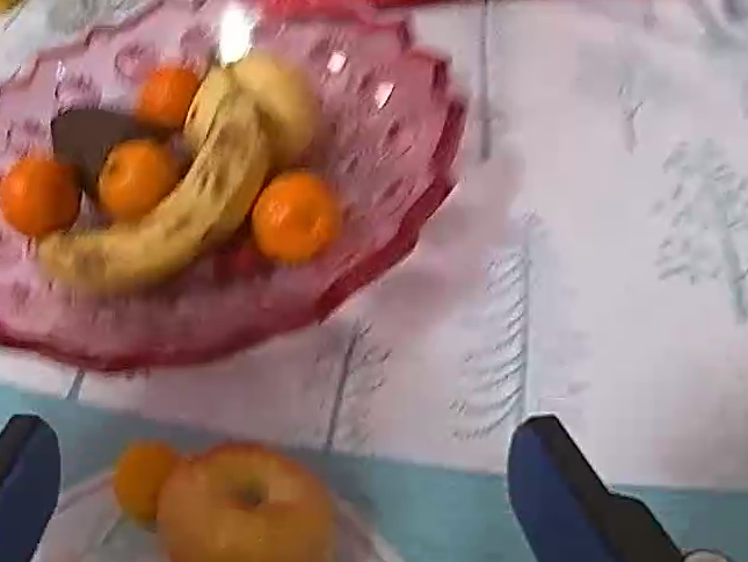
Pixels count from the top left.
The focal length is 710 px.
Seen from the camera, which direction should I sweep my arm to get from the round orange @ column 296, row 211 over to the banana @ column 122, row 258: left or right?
left
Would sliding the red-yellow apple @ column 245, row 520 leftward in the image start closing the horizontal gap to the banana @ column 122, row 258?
yes
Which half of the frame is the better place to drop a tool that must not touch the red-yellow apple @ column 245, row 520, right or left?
right
